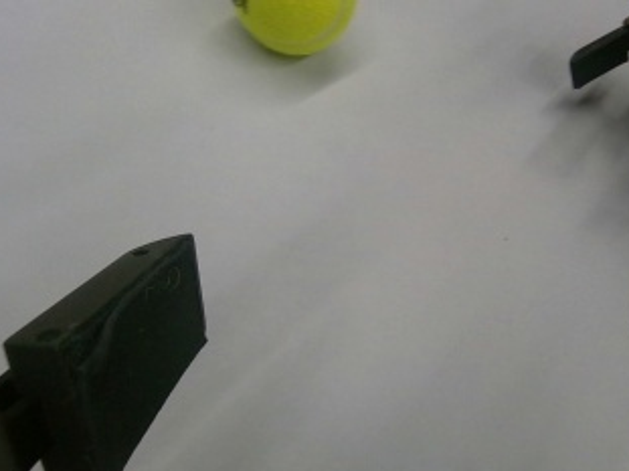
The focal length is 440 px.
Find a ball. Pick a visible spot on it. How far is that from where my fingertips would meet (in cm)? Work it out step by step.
Where the fingertips would meet: at (411, 250), depth ≈ 11.2 cm
Ball: at (294, 23), depth ≈ 21.5 cm
Forward = object depth − fingertip depth = 21.5 − 11.2 = 10.3 cm
Right of the fingertips ≈ -4.8 cm
Down from the fingertips ≈ -11.0 cm
Total distance = √(forward² + right² + down²) = √(10.3² + (-4.8)² + (-11.0)²) = 15.8 cm
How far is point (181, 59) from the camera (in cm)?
23.0
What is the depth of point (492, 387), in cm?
20.0
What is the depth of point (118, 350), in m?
0.07
